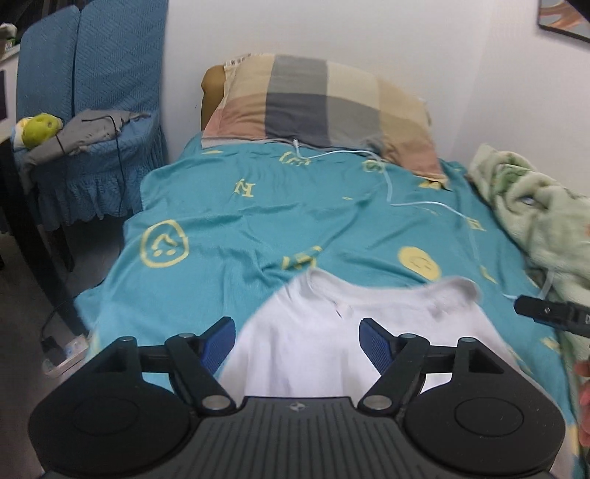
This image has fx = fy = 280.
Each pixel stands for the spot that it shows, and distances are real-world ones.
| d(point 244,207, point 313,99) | 481 millimetres |
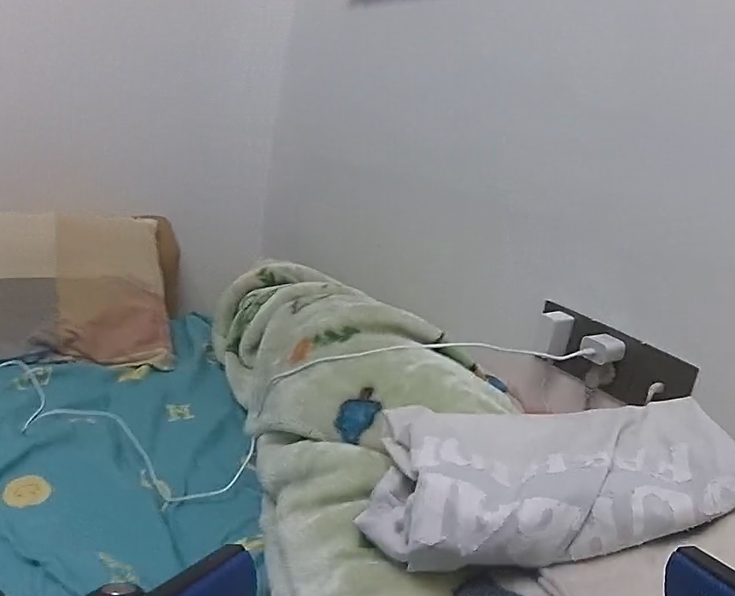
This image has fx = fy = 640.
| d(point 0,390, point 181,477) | 429 millimetres |
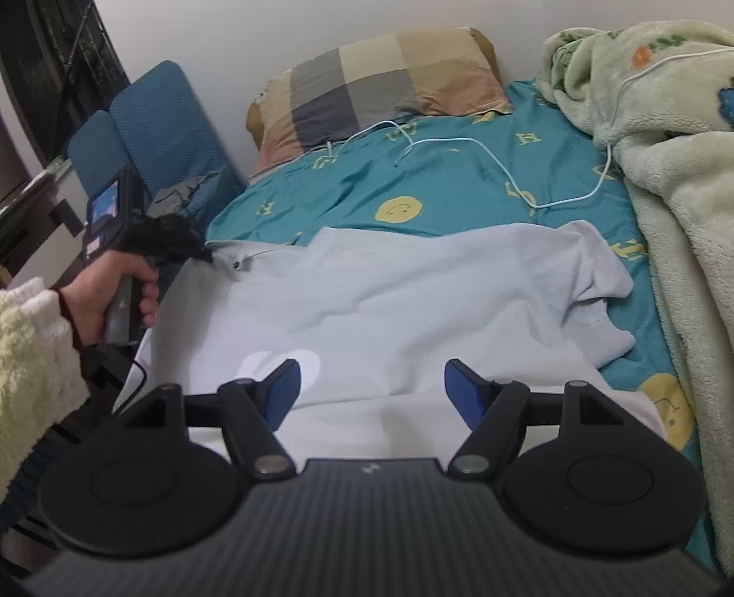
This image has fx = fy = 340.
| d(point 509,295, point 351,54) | 902 millimetres |
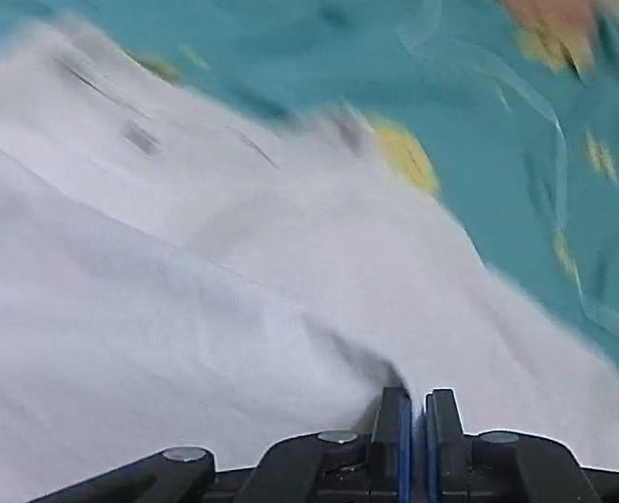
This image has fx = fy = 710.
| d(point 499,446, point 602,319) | 455 millimetres |
